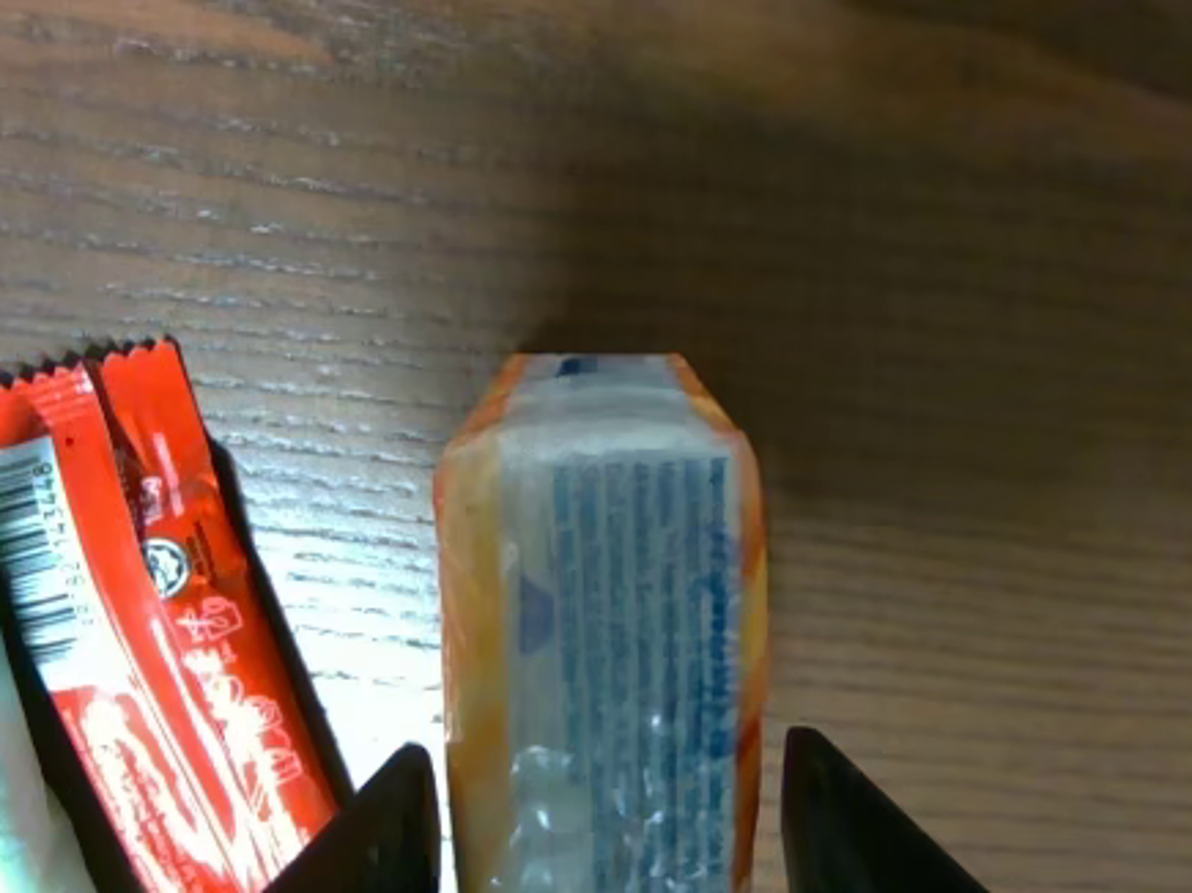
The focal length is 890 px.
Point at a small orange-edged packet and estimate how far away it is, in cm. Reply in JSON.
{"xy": [138, 614], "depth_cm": 11.7}
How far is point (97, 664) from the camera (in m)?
0.12
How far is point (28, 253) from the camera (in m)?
0.11
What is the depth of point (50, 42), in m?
0.11
